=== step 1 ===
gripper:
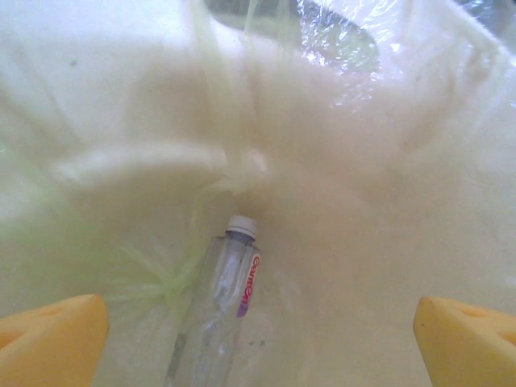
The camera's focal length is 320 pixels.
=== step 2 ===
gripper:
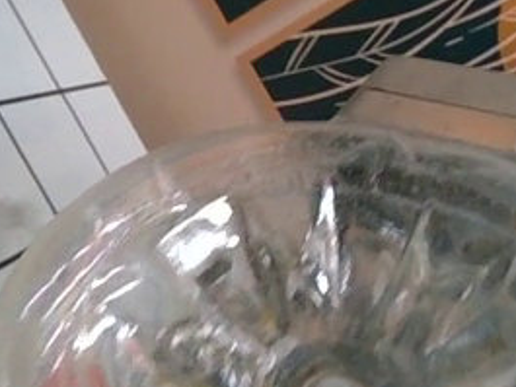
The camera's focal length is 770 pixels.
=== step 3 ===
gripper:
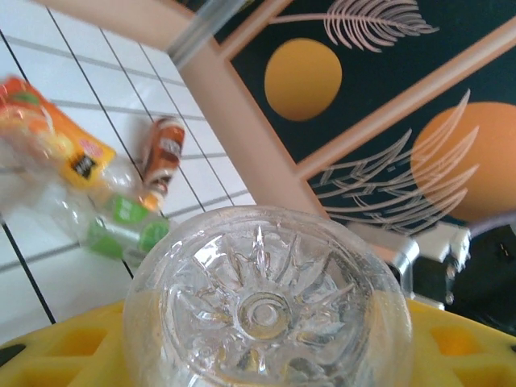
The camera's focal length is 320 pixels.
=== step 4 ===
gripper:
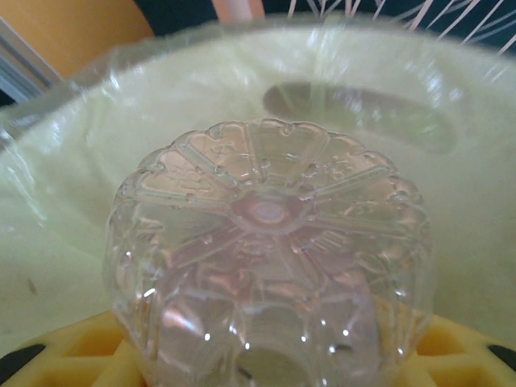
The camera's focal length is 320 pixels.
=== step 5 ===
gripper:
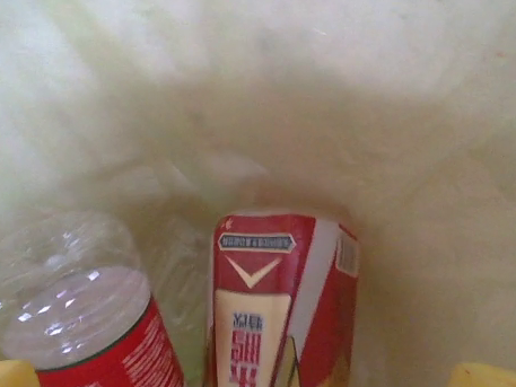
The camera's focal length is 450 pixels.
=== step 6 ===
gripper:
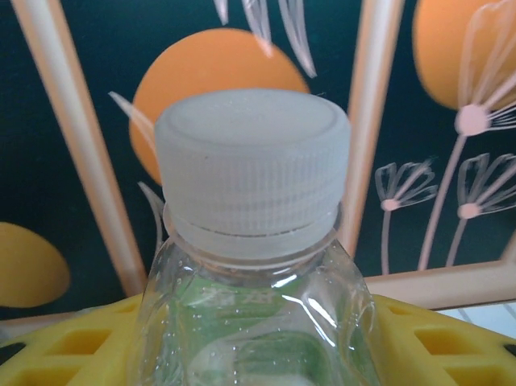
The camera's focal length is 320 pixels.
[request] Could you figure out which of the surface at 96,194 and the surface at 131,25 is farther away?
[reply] The surface at 96,194 is more distant.
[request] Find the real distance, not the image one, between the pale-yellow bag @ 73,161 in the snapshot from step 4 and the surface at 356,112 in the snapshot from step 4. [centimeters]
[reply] I get 13.2 cm.
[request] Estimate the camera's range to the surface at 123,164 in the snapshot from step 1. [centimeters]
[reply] 22.4 cm or so.
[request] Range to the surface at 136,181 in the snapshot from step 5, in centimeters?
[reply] The surface at 136,181 in the snapshot from step 5 sits about 19.9 cm away.
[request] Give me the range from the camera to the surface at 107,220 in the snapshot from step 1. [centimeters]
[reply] It's 24.1 cm away.
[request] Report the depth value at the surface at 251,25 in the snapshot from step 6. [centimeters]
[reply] The camera is 33.7 cm from the surface at 251,25 in the snapshot from step 6.
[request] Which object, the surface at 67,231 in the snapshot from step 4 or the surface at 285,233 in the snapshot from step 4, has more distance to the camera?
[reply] The surface at 67,231 in the snapshot from step 4, it's more distant.
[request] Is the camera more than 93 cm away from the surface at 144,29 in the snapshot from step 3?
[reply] nope
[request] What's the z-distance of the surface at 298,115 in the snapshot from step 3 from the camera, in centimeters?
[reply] Approximately 73.2 cm.
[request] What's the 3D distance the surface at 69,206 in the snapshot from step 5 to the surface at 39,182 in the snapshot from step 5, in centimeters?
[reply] It comes to 1.9 cm.
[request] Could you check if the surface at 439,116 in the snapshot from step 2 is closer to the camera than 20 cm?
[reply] yep
